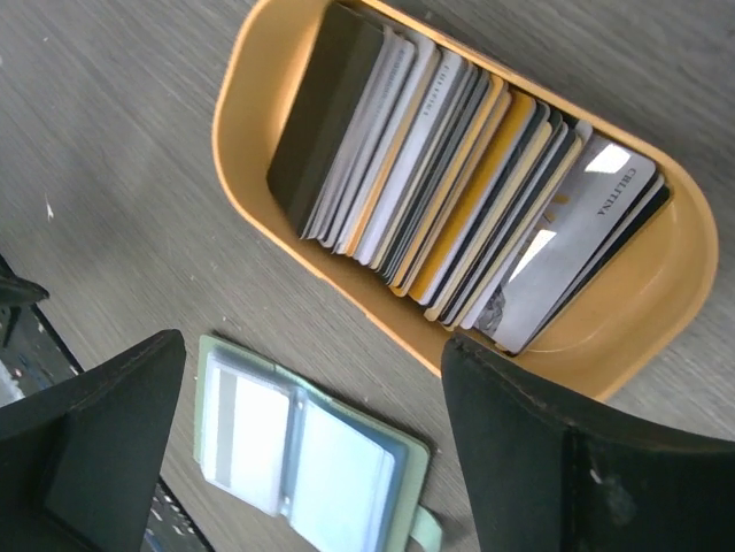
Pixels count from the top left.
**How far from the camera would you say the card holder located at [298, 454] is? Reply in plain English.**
285 mm from the camera.

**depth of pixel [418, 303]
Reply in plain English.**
Depth: 216 mm.

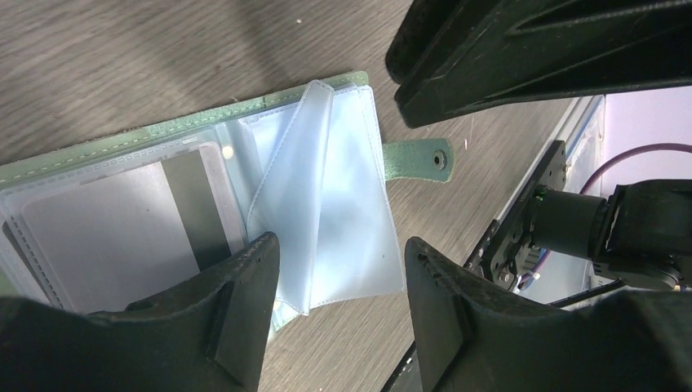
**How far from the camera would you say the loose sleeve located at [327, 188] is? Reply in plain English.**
162 mm from the camera.

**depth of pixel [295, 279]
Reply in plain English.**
Depth: 153 mm.

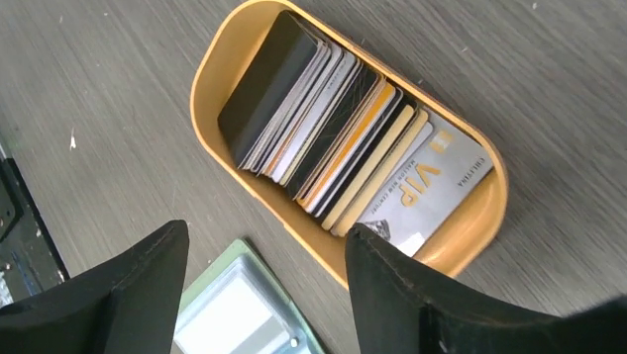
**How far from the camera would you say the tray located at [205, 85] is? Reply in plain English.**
270 mm from the camera.

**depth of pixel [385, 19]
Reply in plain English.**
Depth: 253 mm.

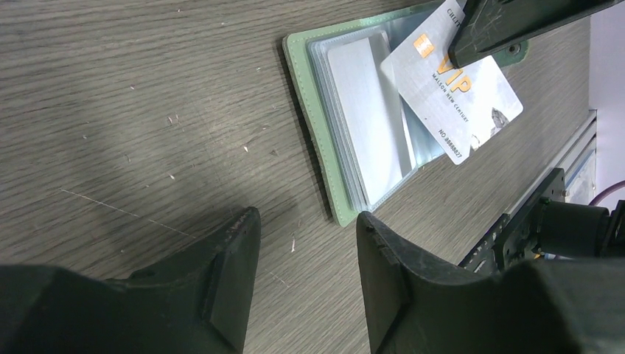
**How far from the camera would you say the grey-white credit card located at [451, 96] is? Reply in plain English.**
192 mm from the camera.

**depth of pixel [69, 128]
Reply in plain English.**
Depth: 106 mm.

